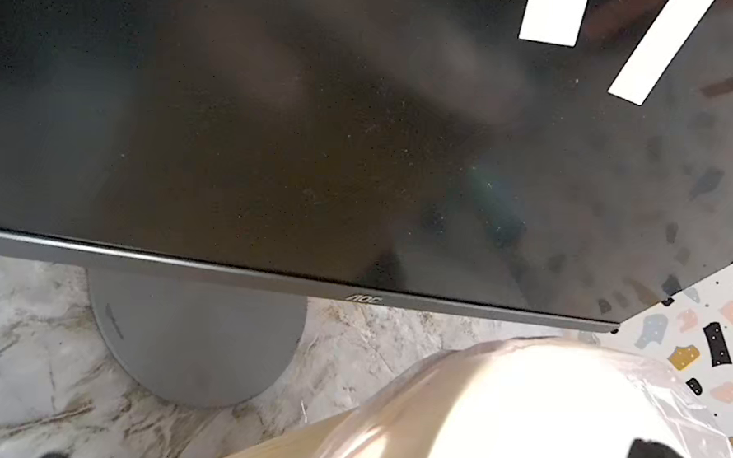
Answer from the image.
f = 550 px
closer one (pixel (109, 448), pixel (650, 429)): pixel (650, 429)
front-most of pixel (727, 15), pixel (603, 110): pixel (727, 15)
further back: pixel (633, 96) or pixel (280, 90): pixel (633, 96)
